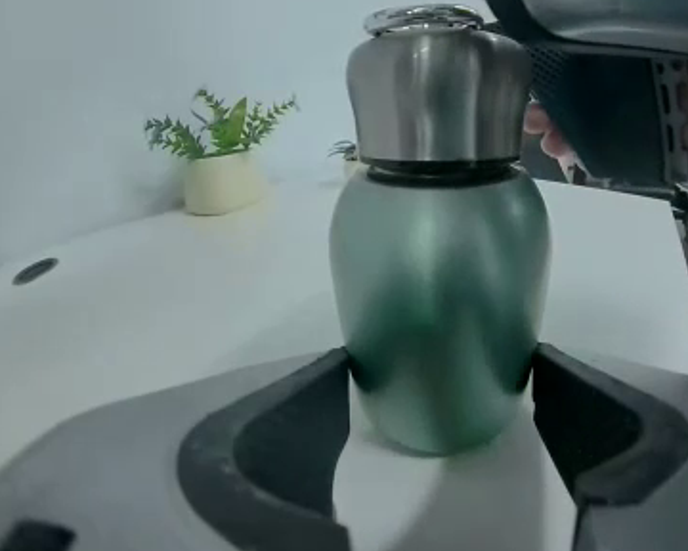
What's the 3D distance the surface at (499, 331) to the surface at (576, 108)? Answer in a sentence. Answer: In the real scene, the surface at (499, 331) and the surface at (576, 108) are separated by 3.6 inches, point to point.
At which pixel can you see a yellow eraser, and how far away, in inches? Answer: The camera can't see the yellow eraser from here.
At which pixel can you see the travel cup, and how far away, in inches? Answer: (440, 276), 2.4 inches
